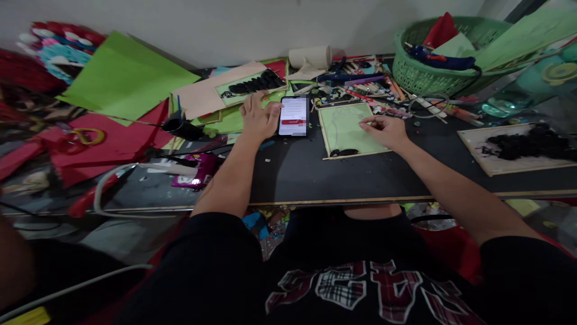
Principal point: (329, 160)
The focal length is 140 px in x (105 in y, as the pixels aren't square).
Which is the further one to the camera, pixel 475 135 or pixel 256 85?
pixel 256 85

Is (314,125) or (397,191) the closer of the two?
(397,191)

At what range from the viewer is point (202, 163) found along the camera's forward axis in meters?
0.325

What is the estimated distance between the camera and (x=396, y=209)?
384 mm

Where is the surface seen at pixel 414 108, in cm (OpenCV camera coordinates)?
(23.1, -18.9, 38.9)

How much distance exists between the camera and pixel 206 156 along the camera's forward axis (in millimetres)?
338

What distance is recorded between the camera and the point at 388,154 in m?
0.340

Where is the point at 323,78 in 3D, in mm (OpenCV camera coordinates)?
(-20, -333, 438)

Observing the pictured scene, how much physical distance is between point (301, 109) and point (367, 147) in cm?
21.9

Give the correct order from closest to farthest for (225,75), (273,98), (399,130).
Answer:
1. (399,130)
2. (273,98)
3. (225,75)

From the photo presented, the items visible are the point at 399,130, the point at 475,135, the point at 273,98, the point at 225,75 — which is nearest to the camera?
the point at 399,130

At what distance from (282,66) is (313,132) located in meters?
0.352

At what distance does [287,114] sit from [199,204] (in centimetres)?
31.5

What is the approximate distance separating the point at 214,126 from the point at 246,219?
85.5 centimetres

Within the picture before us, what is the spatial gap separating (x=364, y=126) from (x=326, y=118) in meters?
0.125

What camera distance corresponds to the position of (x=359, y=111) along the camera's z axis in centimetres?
39.6

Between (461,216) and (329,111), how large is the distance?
1.366ft

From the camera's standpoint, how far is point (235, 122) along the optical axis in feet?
1.315

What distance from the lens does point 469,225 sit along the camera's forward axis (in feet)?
0.771

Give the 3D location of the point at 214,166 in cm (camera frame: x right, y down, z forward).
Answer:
(-27.9, 1.7, 34.5)

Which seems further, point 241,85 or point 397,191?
point 241,85

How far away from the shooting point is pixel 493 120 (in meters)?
0.366

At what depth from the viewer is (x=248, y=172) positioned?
0.990 feet
